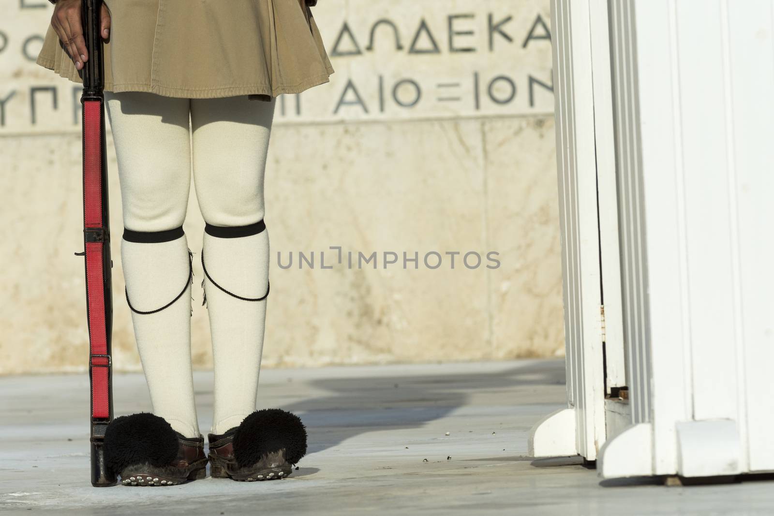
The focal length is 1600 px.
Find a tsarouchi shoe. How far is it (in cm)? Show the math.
Position in the image: (153, 452)
Edges: (104, 438), (206, 466)
Apparent span = sqrt((206 - 104)^2 + (466 - 438)^2) = 106 px
Real span ≈ 20.0 cm
Depth = focal length * real span / apparent span = 1600 * 20.0 / 106 = 301.9 cm
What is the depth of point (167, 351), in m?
3.211
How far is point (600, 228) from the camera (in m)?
3.061
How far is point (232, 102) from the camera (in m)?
3.220
